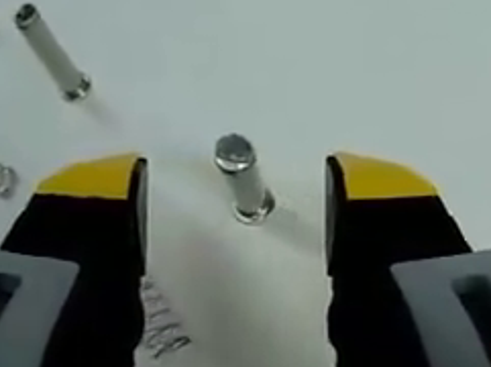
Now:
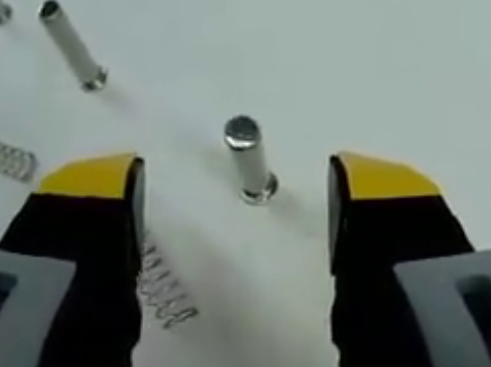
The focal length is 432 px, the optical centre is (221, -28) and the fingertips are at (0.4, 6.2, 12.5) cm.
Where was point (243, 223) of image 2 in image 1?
[238, 241]
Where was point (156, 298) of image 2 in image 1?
[151, 321]
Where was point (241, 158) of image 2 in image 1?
[234, 179]
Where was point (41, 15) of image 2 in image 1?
[17, 20]
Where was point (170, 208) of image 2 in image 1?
[160, 230]
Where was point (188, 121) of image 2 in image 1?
[176, 129]
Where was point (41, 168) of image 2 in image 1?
[23, 181]
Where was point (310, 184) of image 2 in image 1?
[306, 198]
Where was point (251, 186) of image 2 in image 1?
[246, 206]
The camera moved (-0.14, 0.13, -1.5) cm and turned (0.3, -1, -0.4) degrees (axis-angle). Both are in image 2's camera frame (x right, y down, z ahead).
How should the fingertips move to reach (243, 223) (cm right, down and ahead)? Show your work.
In image 1: (238, 241)
Lens distortion: too large to triangulate
Depth ≈ 15.5 cm
Right of the camera ≈ 0.9 cm
Down from the camera ≈ 10.2 cm
From the fingertips = (right, down, depth) - fingertips = (0.9, 10.2, 15.5) - (0.4, 6.2, 12.5) = (0.5, 4.0, 3.0) cm
Between the fingers? no
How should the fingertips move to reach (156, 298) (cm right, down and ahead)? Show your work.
In image 1: (151, 321)
Lens distortion: too large to triangulate
Depth ≈ 13.4 cm
Right of the camera ≈ -2.6 cm
Down from the camera ≈ 12.9 cm
From the fingertips = (right, down, depth) - fingertips = (-2.6, 12.9, 13.4) - (0.4, 6.2, 12.5) = (-3.0, 6.7, 0.9) cm
Between the fingers? no
